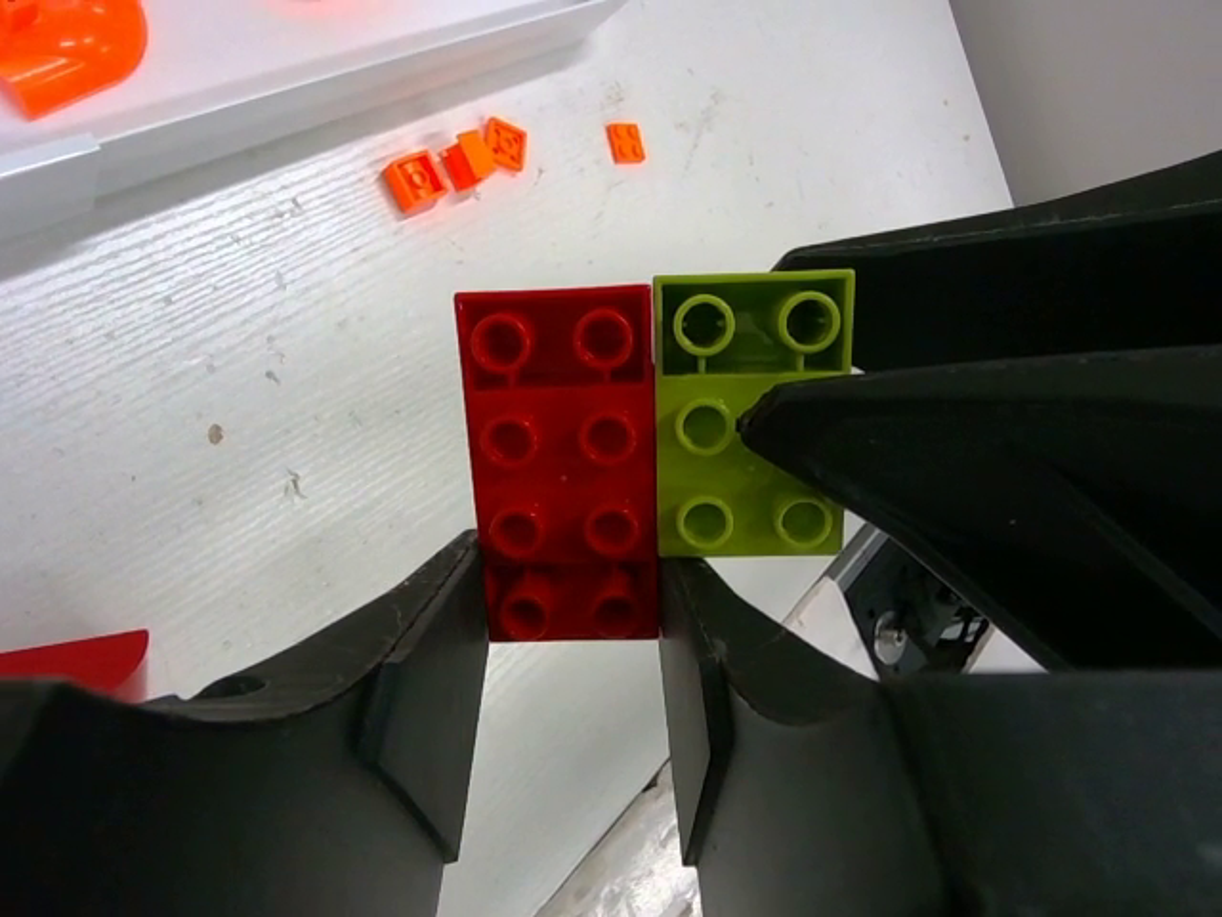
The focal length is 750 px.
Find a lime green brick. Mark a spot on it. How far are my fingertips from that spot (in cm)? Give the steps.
Where the fingertips would meet: at (585, 551), depth: about 14.9 cm
Lime green brick: at (739, 335), depth: about 12.3 cm
Ahead = object depth - fingertip depth = 12.3 - 14.9 = -2.6 cm
Right of the fingertips: about 2.6 cm
Down from the fingertips: about -3.8 cm
Distance = sqrt(ahead^2 + right^2 + down^2) = sqrt((-2.6)^2 + 2.6^2 + (-3.8)^2) = 5.3 cm
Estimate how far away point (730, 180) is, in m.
0.371
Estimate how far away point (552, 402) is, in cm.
12.4
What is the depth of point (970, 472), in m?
0.110
